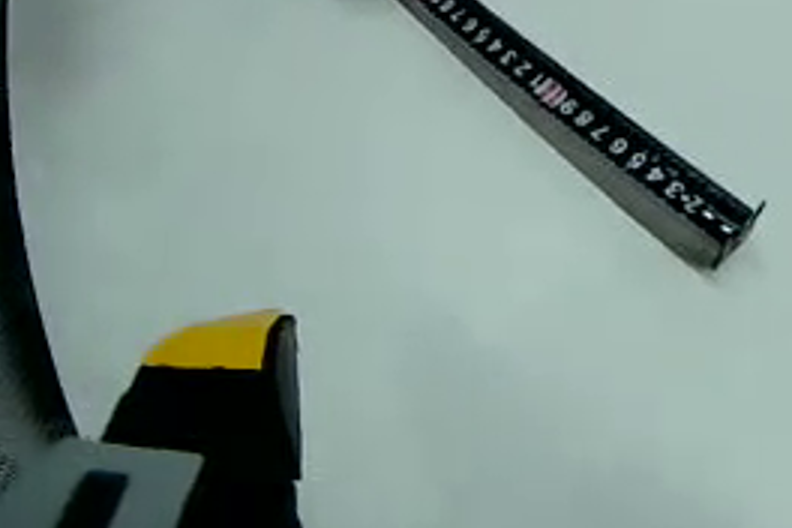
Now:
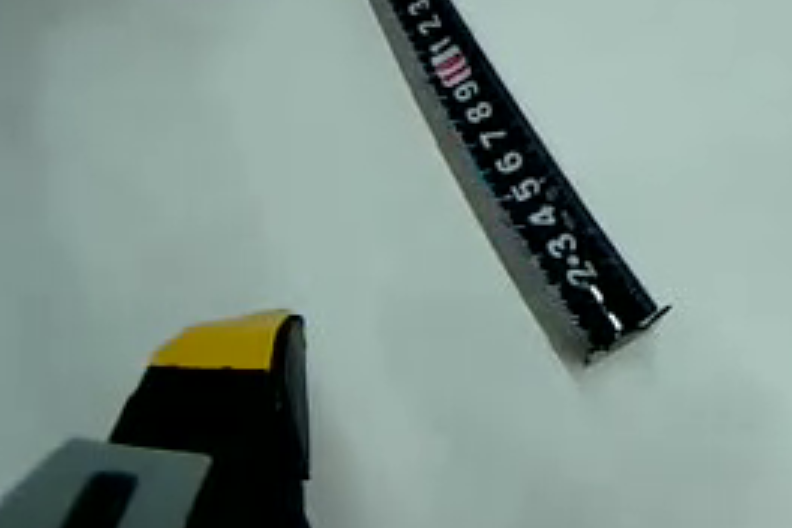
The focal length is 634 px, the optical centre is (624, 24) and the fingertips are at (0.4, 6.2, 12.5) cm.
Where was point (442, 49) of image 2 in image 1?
[540, 81]
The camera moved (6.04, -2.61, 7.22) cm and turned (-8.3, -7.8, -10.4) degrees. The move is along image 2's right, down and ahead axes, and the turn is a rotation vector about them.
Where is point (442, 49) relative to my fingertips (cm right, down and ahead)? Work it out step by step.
In image 1: (540, 81)
Lens distortion: small
Corrected for the turn = (540, 81) rotated by (8.3, 7.8, 10.4) degrees = (626, -19)
Shift in x = 626 - 442 = 184 px
Pixels from centre = 626 - 624 = 2 px
Depth = (focal length * move right - pixels from centre * move ahead) / shift = (634 * 6.04 - 2 * 7.22) / 184 = (3829.36 - 14.44) / 184 = 3814.92 / 184 = 20.7 cm
Right of the camera = (x - centre x) * depth / focal length = (442 - 624) * 20.7 / 634 = -5.9 cm
Down from the camera = (y - centre y) * depth / focal length = (49 - 24) * 20.7 / 634 = 0.8 cm
From the fingertips = (right, down, depth) - fingertips = (-5.9, 0.8, 20.7) - (0.4, 6.2, 12.5) = (-6.3, -5.4, 8.2) cm
Between the fingers? no
